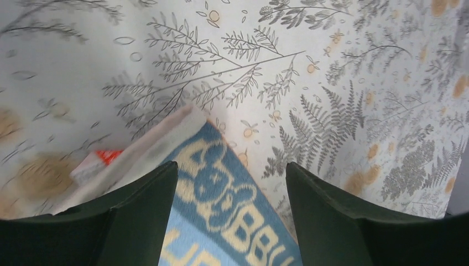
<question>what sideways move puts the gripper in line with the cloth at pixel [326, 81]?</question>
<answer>Right 97 mm</answer>
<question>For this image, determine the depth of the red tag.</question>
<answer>Approximately 161 mm</answer>
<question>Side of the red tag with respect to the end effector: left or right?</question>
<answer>Left</answer>
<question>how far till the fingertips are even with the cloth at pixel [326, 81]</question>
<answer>Approximately 121 mm</answer>
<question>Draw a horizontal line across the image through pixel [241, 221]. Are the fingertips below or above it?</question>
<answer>Above</answer>
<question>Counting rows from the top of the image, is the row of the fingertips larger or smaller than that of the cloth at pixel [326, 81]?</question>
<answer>Larger</answer>
